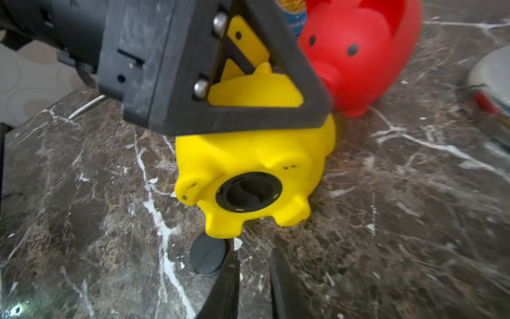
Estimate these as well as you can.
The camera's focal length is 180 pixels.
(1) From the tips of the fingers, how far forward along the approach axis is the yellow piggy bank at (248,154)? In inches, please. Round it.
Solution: 1 inch along the approach axis.
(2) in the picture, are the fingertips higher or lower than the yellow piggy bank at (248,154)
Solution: The fingertips are lower in the picture.
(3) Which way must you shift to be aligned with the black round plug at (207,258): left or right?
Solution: The answer is left.
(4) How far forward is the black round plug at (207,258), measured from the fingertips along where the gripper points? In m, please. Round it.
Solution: Approx. 0.04 metres.
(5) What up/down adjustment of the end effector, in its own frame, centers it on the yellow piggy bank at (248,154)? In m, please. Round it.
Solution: Move the gripper 0.05 metres up.
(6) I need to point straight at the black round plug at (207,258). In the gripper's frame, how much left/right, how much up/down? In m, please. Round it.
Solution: Go 0.04 metres left and 0.05 metres down.
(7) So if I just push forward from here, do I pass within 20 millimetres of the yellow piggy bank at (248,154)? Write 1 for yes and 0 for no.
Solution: 0
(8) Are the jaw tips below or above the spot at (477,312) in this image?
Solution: In the image, the jaw tips are above the spot at (477,312).
